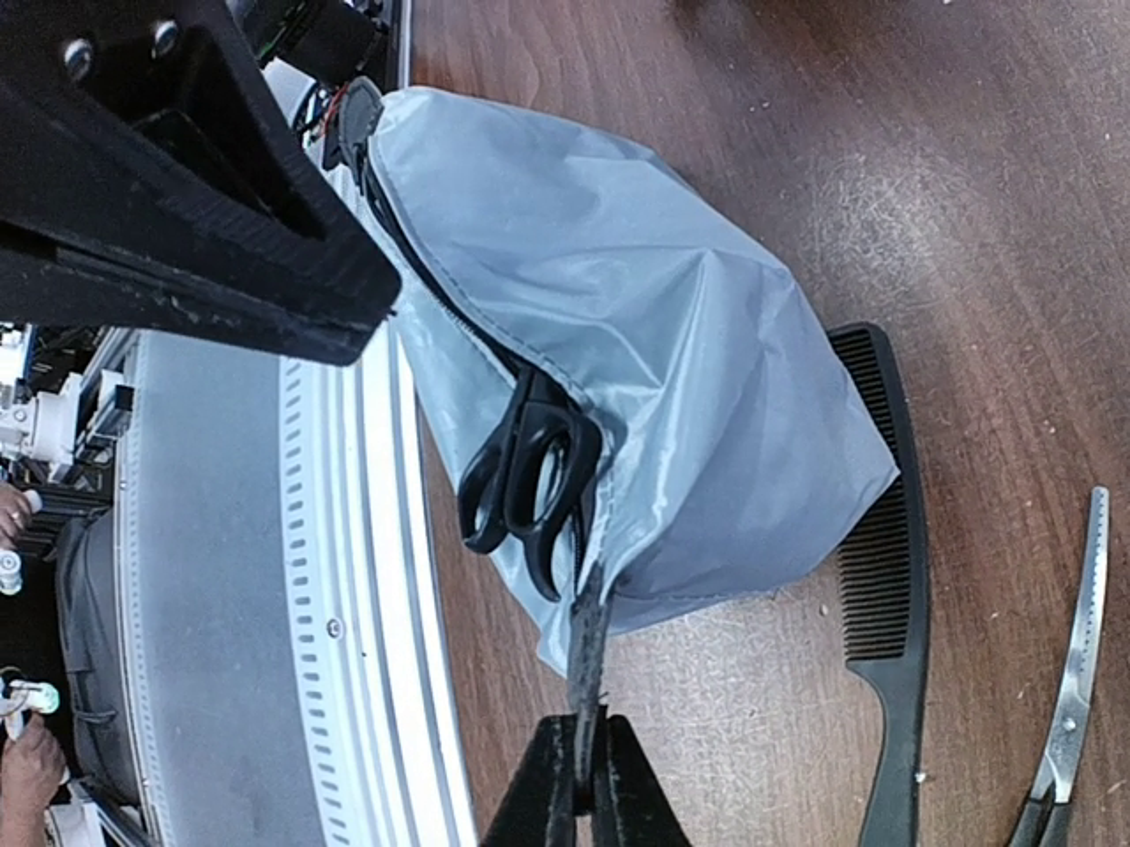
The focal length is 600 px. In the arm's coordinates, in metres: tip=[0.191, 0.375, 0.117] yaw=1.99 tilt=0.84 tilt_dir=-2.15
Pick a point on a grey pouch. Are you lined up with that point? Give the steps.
Grey pouch: at (562, 242)
Going straight down, the gripper lands at: (752, 656)
Gap right in the image ≈ -0.006 m
Gap up in the image ≈ 0.096 m
Image right, in the arm's axes = (cos(yaw), sin(yaw)) = (cos(1.99), sin(1.99)) = (-0.407, 0.913)
Image up, in the arm's axes = (-sin(yaw), cos(yaw)) = (-0.913, -0.407)
Move = gap right · image right + gap up · image up = -0.006 · (-0.407, 0.913) + 0.096 · (-0.913, -0.407) = (-0.085, -0.045) m
Goal = tip + move = (0.191, 0.375) + (-0.085, -0.045) = (0.106, 0.330) m
Distance to move = √((-0.085)² + (-0.045)²) = 0.096 m
Lined up (within 0.02 m)? 0.096 ≥ 0.02, so no
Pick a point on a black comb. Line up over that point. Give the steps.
Black comb: at (885, 556)
Going straight down, the gripper lands at: (752, 656)
Gap right in the image ≈ 0.044 m
Gap up in the image ≈ 0.028 m
Image right, in the arm's axes = (cos(yaw), sin(yaw)) = (cos(1.99), sin(1.99)) = (-0.407, 0.913)
Image up, in the arm's axes = (-sin(yaw), cos(yaw)) = (-0.913, -0.407)
Move = gap right · image right + gap up · image up = 0.044 · (-0.407, 0.913) + 0.028 · (-0.913, -0.407) = (-0.043, 0.029) m
Goal = tip + move = (0.191, 0.375) + (-0.043, 0.029) = (0.148, 0.404) m
Distance to move = √((-0.043)² + 0.029²) = 0.052 m
Lined up before the move (within 0.02 m)? 0.052 ≥ 0.02, so no
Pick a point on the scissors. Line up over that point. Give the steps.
Scissors: at (542, 442)
Going straight down, the gripper lands at: (752, 656)
Gap right in the image ≈ -0.015 m
Gap up in the image ≈ 0.056 m
Image right, in the arm's axes = (cos(yaw), sin(yaw)) = (cos(1.99), sin(1.99)) = (-0.407, 0.913)
Image up, in the arm's axes = (-sin(yaw), cos(yaw)) = (-0.913, -0.407)
Move = gap right · image right + gap up · image up = -0.015 · (-0.407, 0.913) + 0.056 · (-0.913, -0.407) = (-0.045, -0.036) m
Goal = tip + move = (0.191, 0.375) + (-0.045, -0.036) = (0.146, 0.339) m
Distance to move = √((-0.045)² + (-0.036)²) = 0.058 m
Lined up before the move (within 0.02 m)? 0.058 ≥ 0.02, so no
